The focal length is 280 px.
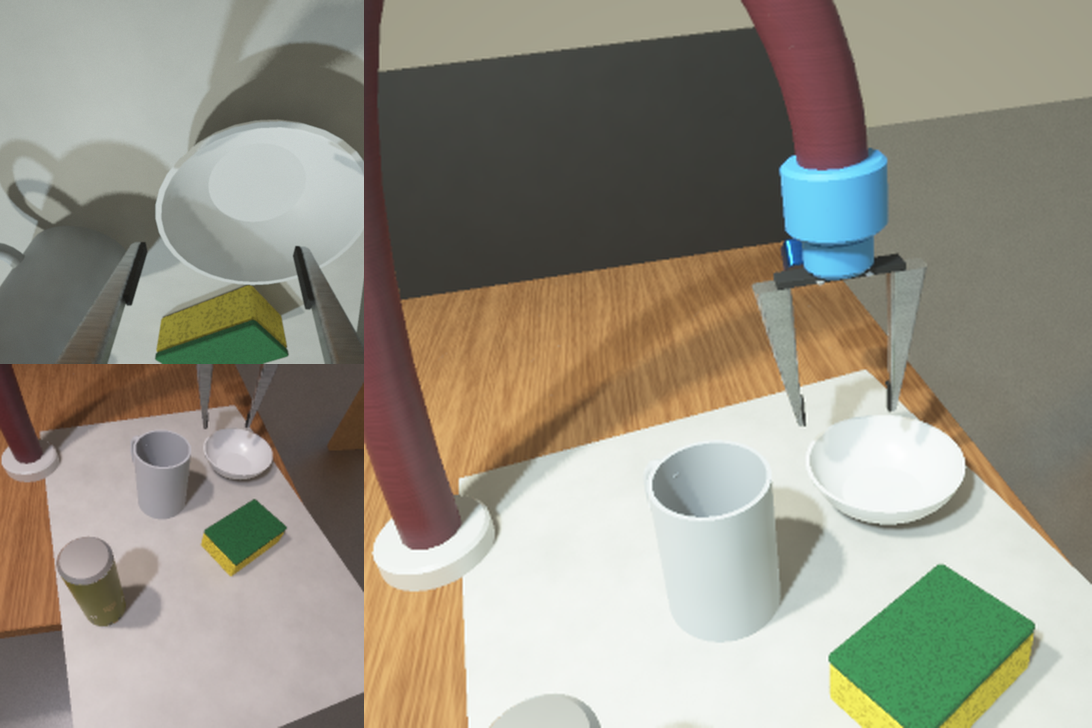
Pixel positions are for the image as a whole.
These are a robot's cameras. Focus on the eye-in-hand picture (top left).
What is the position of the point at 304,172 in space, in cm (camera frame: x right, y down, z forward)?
(8.1, -0.6, 17.5)

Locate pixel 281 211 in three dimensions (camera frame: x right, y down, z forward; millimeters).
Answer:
(73, 21, 197)

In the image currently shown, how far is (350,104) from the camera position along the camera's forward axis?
15.0cm

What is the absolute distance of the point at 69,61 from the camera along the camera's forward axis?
0.515 feet

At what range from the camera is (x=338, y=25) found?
129 millimetres

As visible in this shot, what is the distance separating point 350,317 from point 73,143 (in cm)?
31.2

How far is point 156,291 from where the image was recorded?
0.896ft

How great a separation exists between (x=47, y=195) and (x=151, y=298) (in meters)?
0.138

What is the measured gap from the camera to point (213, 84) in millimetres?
154

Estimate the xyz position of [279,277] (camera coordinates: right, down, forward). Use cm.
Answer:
(6.9, 6.7, 19.0)

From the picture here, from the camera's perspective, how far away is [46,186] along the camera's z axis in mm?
209

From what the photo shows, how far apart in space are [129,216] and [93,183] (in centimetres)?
3.5

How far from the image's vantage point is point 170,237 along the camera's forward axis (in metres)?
0.177

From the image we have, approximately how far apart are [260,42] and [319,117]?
55mm

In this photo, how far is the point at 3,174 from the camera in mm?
206

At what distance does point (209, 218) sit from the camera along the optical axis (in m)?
0.200

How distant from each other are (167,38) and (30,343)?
0.564 ft
